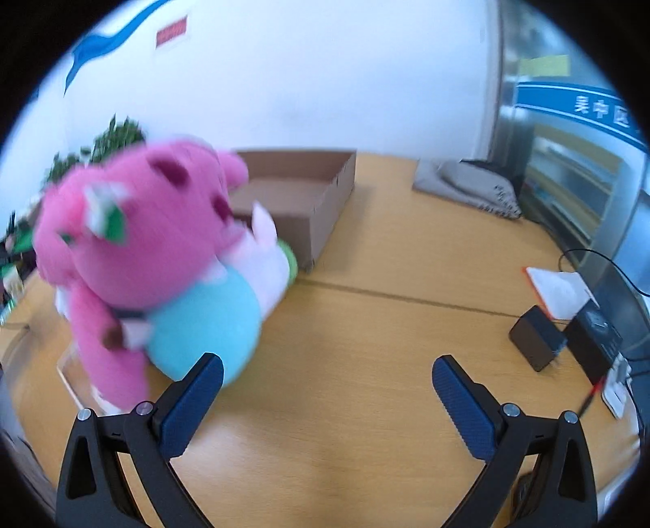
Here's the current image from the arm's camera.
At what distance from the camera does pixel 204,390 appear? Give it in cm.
9cm
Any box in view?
yes
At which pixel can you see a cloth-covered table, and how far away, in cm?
I don't see the cloth-covered table anywhere in the frame.
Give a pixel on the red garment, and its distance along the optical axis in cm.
I don't see a red garment.
